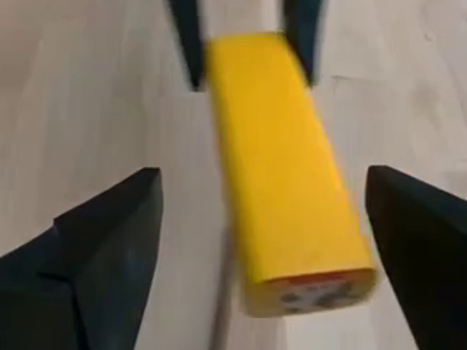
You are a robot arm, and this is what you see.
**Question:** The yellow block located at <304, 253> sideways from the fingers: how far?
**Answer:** 0.2 inches right.

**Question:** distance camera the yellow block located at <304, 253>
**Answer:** 3.5 inches.

